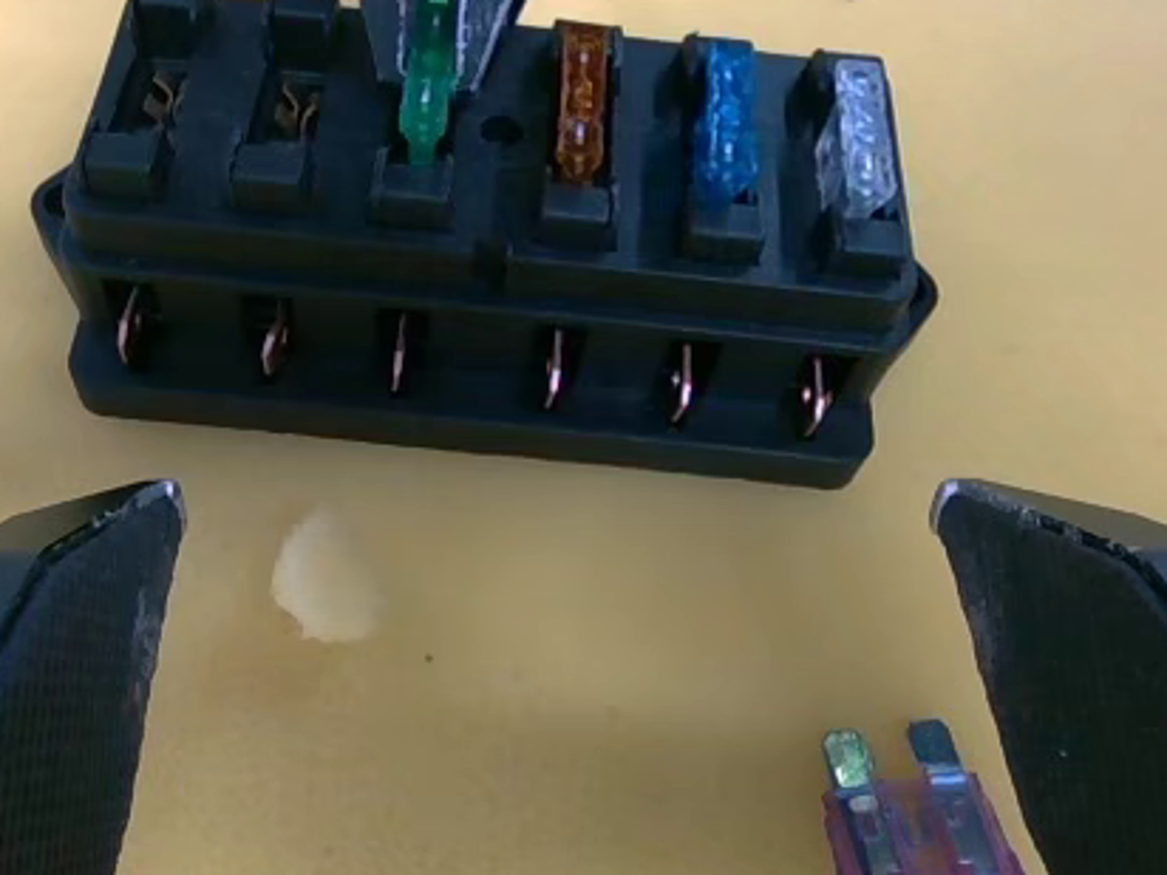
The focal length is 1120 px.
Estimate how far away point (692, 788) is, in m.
0.116
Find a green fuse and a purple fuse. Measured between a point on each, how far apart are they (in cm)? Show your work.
Green fuse: at (431, 72), depth ≈ 11.3 cm
Purple fuse: at (924, 836), depth ≈ 11.0 cm
Gap across the image ≈ 9.1 cm
Depth gap = 11.3 - 11.0 = 0.3 cm
Straight-line distance = sqrt(gap across the image^2 + depth gap^2) = sqrt(9.1^2 + 0.3^2) = 9.1 cm
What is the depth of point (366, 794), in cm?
11.5
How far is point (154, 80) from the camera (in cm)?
12.2
